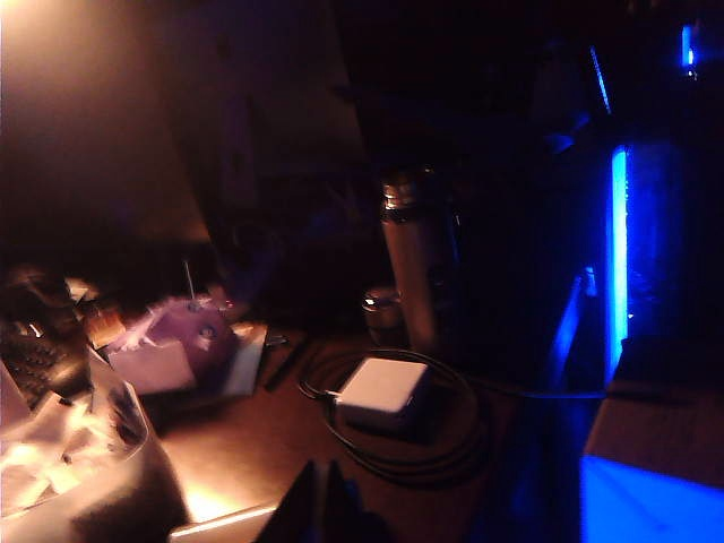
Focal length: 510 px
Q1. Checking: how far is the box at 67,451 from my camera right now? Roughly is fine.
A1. 19 in

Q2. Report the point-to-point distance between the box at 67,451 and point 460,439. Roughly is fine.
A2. 14 in

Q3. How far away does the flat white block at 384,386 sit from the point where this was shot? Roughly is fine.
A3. 21 in

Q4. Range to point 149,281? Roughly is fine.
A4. 36 in

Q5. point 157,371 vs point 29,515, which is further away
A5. point 157,371

